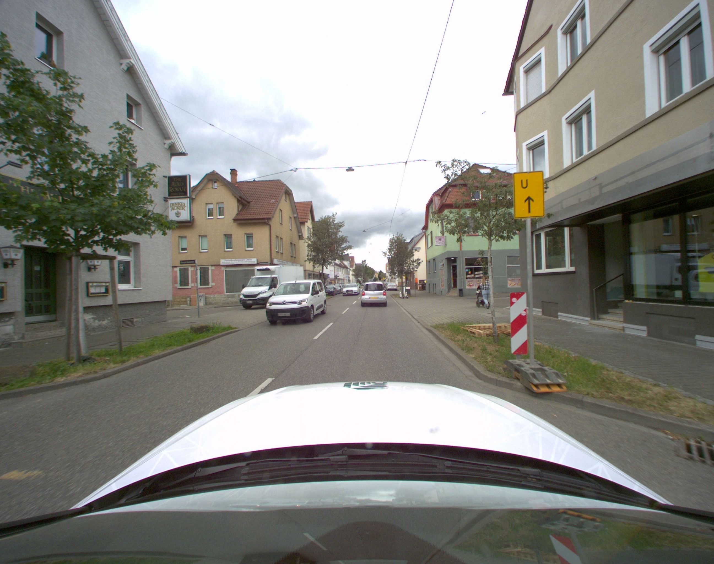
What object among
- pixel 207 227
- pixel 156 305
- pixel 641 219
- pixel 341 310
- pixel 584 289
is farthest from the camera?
pixel 207 227

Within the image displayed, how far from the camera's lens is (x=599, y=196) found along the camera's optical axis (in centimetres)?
586

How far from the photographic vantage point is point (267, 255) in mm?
24031

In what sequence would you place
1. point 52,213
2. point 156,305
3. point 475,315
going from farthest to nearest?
point 156,305
point 475,315
point 52,213

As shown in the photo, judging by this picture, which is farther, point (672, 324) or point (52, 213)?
point (672, 324)

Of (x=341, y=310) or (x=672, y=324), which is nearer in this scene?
(x=672, y=324)

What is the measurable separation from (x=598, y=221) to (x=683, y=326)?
3.40 meters

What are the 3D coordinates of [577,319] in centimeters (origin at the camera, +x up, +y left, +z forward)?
(-118, -671, 830)

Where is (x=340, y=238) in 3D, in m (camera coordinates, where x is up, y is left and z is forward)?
(4.35, 2.31, 27.92)

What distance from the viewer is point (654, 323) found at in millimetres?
6038

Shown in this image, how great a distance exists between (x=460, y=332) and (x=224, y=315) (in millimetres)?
12754

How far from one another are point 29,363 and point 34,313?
12.1 ft

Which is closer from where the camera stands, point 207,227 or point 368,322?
point 368,322

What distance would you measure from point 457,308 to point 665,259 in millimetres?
16248

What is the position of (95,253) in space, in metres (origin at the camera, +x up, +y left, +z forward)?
(0.55, 5.52, 5.52)

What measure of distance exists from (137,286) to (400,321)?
34.9 feet

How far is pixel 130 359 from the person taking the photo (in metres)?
5.66

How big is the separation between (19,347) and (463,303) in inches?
722

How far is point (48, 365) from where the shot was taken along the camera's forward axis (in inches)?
210

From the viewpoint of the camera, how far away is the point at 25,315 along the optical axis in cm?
734

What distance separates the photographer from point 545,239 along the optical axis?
10072mm

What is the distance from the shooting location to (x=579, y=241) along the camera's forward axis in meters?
8.10

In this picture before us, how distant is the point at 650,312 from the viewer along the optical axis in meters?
6.09
